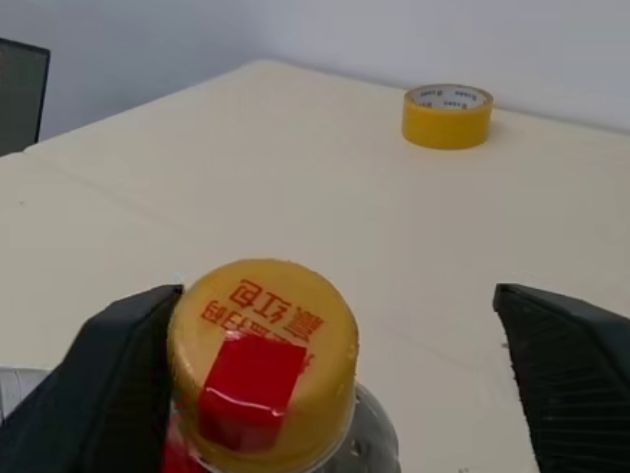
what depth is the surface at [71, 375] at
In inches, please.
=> 2.6
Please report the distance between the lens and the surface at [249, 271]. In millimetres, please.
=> 95
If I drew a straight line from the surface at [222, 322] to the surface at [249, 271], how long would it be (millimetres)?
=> 11
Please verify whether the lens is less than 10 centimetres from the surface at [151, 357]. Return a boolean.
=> True
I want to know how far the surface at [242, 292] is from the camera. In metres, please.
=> 0.092
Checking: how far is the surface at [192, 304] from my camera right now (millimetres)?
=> 83
